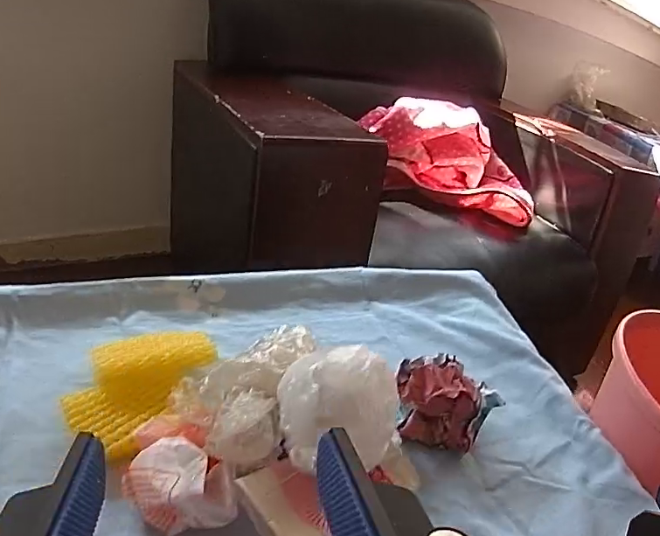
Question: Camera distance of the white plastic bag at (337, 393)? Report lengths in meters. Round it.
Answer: 0.24 meters

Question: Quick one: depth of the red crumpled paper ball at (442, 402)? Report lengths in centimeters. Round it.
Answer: 32 centimeters

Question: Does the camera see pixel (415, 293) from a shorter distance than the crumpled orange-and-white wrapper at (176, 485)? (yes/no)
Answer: no

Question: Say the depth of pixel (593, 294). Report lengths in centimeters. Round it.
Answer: 102 centimeters

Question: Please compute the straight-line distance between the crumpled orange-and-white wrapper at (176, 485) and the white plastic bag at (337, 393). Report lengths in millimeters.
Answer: 85 millimeters

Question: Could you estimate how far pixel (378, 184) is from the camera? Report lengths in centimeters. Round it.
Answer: 74 centimeters

